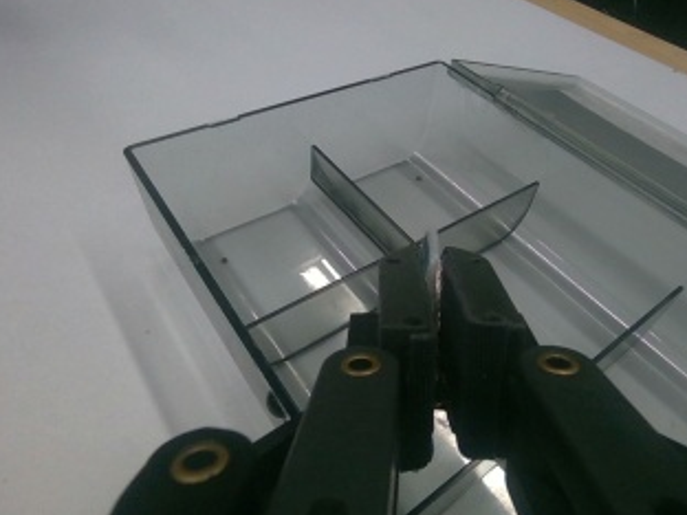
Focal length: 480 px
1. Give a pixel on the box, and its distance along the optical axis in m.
243,214, 0.18 m
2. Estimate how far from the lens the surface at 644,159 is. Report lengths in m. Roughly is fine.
0.23 m
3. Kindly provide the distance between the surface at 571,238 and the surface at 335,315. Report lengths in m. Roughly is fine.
0.09 m
